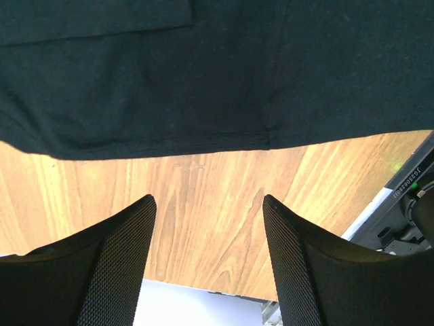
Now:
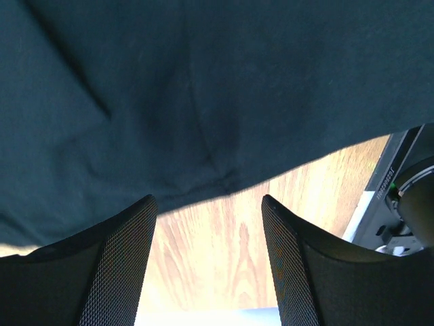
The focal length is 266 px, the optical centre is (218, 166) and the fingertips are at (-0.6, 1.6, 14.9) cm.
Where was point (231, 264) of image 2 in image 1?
[229, 234]
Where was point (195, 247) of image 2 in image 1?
[203, 204]
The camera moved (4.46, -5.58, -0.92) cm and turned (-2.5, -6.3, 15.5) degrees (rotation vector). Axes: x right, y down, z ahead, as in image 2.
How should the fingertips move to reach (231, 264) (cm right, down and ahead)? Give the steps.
Match in image 1: (229, 234)
Lens distortion: small
Without the rotation = (229, 234) rotated by (2.5, 6.3, -15.5) degrees = (274, 213)
Parallax in y = 213 - 264 = -51 px
Pixels from centre = 213 - 166 = 47 px
Depth = (focal length · move down - pixels from centre · move ahead) / parallax = (266 · (-5.58) - 47 · (-0.92)) / (-51) = (-1484.28 - (-43.24)) / (-51) = -1441.04 / (-51) = 28.3 cm
Right of the camera = (x - centre x) · depth / focal length = (231 - 218) · 28.3 / 266 = 1.4 cm
Down from the camera = (y - centre y) · depth / focal length = (264 - 166) · 28.3 / 266 = 10.4 cm
From the fingertips = (right, down, depth) - fingertips = (1.4, 10.4, 28.3) - (-0.6, 1.6, 14.9) = (2.0, 8.8, 13.4) cm
Between the fingers? no
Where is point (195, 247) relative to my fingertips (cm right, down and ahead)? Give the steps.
Match in image 1: (203, 204)
Lens distortion: small
Without the rotation = (203, 204) rotated by (2.5, 6.3, -15.5) degrees = (241, 191)
Parallax in y = 191 - 247 = -56 px
Pixels from centre = 191 - 166 = 25 px
Depth = (focal length · move down - pixels from centre · move ahead) / parallax = (266 · (-5.58) - 25 · (-0.92)) / (-56) = (-1484.28 - (-23)) / (-56) = -1461.28 / (-56) = 26.1 cm
Right of the camera = (x - centre x) · depth / focal length = (195 - 218) · 26.1 / 266 = -2.3 cm
Down from the camera = (y - centre y) · depth / focal length = (247 - 166) · 26.1 / 266 = 7.9 cm
From the fingertips = (right, down, depth) - fingertips = (-2.3, 7.9, 26.1) - (-0.6, 1.6, 14.9) = (-1.7, 6.3, 11.2) cm
Between the fingers? no
